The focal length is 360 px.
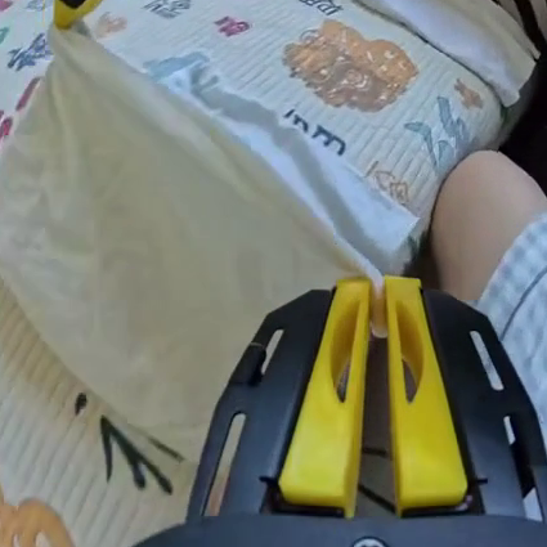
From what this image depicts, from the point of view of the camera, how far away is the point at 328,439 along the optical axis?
0.232 ft

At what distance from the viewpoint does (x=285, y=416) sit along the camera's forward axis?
7.6 cm

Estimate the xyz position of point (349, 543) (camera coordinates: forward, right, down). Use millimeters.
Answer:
(46, 9, 42)

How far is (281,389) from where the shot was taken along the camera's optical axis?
0.082 meters

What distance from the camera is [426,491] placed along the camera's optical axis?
0.056m

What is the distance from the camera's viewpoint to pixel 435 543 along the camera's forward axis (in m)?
0.042

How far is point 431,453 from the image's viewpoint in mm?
62

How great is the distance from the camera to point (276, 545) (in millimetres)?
49

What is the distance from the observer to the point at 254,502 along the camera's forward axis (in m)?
0.062

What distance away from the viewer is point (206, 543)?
51 millimetres
